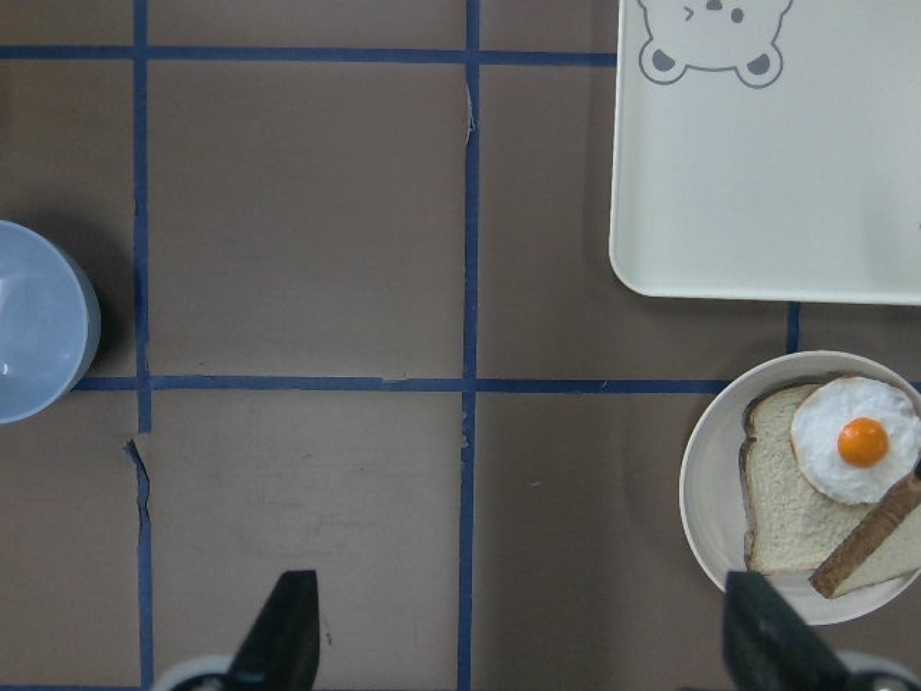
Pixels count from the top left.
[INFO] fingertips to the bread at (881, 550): 42 centimetres
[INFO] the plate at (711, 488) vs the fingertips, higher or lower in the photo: Higher
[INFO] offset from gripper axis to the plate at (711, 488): Right by 17 centimetres; down by 8 centimetres
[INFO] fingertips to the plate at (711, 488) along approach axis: 33 centimetres
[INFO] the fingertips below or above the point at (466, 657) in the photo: Above
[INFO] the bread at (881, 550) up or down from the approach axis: Down
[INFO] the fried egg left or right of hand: Right
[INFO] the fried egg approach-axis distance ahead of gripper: 31 centimetres
